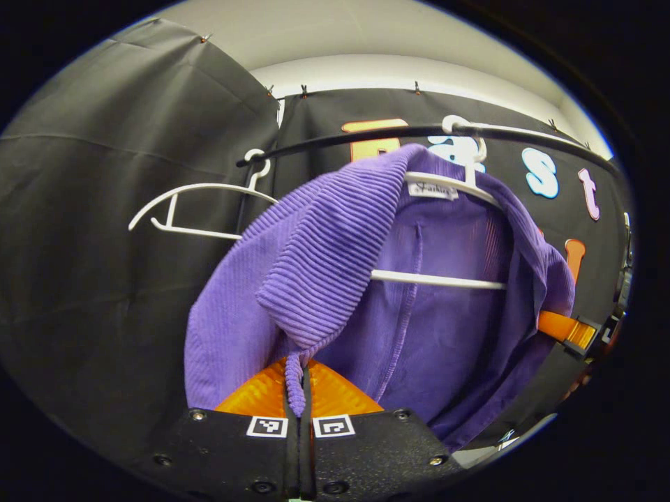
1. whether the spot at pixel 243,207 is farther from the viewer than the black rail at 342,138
yep
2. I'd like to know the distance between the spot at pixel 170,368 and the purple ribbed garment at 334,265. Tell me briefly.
32.4 centimetres
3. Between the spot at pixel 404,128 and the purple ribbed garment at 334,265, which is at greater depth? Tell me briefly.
The spot at pixel 404,128 is the farther one.
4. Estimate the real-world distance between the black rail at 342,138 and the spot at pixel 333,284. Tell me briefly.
I'd say 11.4 centimetres.
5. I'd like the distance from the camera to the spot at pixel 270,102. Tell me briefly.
42.1 centimetres.
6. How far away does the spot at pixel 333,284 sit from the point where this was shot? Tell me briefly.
8.0 centimetres or so.
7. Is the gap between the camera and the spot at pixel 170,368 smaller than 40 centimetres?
yep
